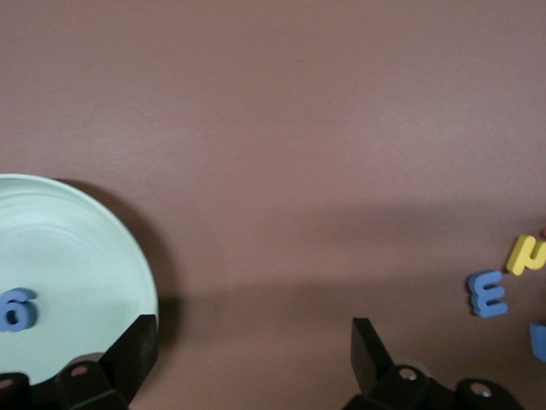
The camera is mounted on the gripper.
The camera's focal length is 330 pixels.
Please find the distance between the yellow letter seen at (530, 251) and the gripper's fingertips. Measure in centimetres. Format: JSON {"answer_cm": 24.3}
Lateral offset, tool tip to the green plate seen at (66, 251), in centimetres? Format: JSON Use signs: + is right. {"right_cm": -15.3}
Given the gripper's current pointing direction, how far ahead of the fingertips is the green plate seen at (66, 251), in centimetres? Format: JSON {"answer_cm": 9.4}
